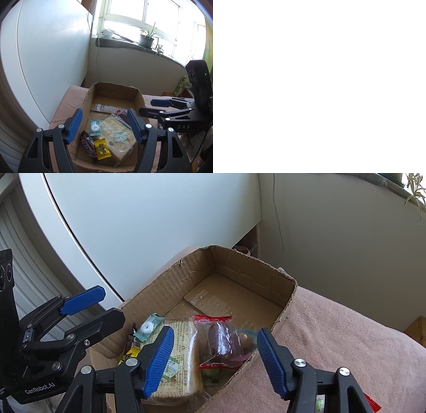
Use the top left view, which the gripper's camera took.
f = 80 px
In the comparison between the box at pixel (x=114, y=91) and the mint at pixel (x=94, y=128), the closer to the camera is the mint.
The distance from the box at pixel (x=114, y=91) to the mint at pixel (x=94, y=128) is 16.7 cm.
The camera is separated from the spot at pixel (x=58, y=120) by 20.8 cm.
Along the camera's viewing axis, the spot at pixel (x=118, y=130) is 17.4 cm out.
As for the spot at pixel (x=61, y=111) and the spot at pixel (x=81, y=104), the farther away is the spot at pixel (x=81, y=104).
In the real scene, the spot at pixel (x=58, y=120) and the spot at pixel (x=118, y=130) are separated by 17.7 cm, point to point.
